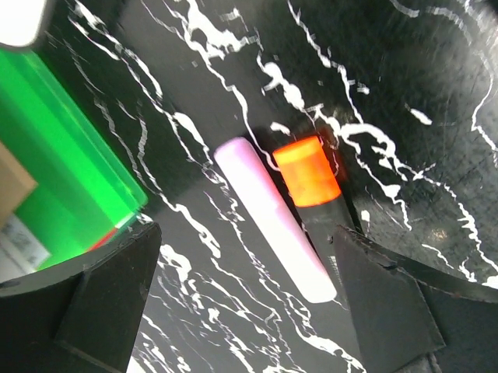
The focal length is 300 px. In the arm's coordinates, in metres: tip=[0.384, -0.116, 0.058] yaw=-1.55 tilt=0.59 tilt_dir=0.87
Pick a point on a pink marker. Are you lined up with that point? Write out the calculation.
Pink marker: pixel (237, 159)
Where the gripper would land: (273, 197)
Offset right in the image ≈ -0.022 m
Offset up in the image ≈ 0.021 m
Image right, in the arm's axes = (cos(yaw), sin(yaw)) = (cos(-1.55), sin(-1.55)) = (0.021, -1.000)
Image up, in the arm's axes = (-sin(yaw), cos(yaw)) = (1.000, 0.021)
Move = offset right * image right + offset up * image up = -0.022 * (0.021, -1.000) + 0.021 * (1.000, 0.021) = (0.021, 0.022) m
Goal = tip + move = (0.384, -0.116) + (0.021, 0.022) = (0.405, -0.094) m
Length of the move = sqrt(0.021^2 + 0.022^2) = 0.030 m
Lined up (within 0.02 m)? 0.030 >= 0.02, so no
